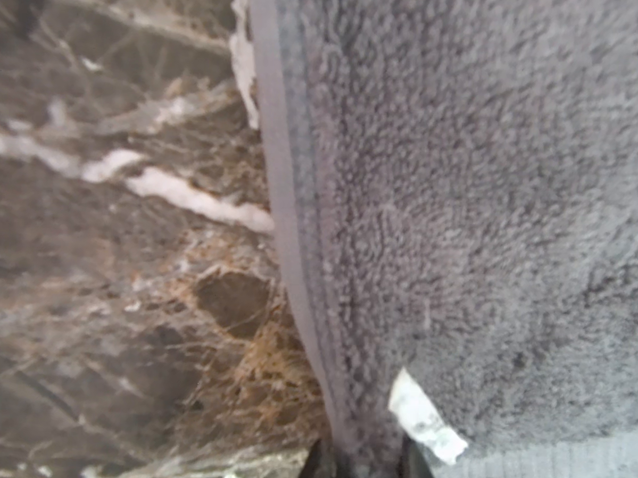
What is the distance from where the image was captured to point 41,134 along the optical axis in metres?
0.077

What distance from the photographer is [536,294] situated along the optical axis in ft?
0.271

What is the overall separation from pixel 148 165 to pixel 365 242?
0.047 meters

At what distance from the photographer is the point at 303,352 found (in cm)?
9.2

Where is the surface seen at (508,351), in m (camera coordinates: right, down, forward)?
(0.050, 0.028, 0.088)

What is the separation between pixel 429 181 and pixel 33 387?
102mm

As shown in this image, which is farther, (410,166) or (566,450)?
(566,450)

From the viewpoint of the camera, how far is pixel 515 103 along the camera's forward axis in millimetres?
71

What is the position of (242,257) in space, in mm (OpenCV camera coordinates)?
(-17, 4, 85)

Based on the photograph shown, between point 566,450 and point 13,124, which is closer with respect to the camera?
point 13,124

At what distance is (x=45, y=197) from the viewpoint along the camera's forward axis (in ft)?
0.262

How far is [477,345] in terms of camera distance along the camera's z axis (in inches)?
3.47

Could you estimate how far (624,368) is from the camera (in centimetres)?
8.7

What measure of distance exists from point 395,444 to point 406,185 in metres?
0.065

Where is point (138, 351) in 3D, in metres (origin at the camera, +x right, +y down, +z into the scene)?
(-0.042, 0.025, 0.090)

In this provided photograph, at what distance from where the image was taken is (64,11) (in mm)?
71

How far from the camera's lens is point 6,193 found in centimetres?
7.9

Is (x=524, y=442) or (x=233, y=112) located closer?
(x=233, y=112)

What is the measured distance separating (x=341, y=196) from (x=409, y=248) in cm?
2.0

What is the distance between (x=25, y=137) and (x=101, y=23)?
0.083 feet

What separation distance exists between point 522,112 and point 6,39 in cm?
9.8
